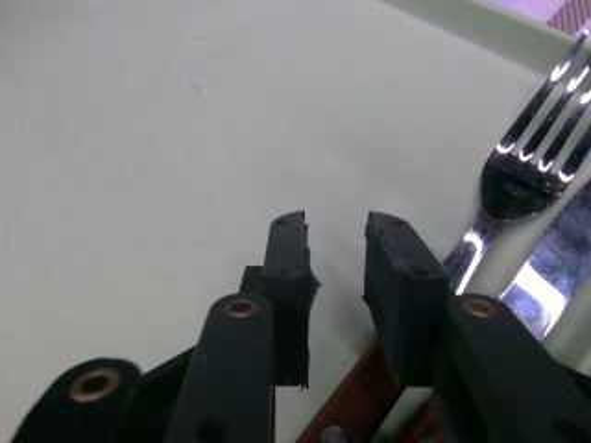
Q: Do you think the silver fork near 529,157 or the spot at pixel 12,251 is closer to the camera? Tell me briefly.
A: That's the silver fork near 529,157.
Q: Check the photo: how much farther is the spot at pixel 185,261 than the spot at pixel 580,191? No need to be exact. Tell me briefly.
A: 1 in.
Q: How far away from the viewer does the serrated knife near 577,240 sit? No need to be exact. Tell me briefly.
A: The serrated knife near 577,240 sits about 4 in away.
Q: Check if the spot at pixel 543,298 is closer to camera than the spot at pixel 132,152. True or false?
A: true
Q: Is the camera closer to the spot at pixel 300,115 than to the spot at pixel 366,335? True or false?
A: false
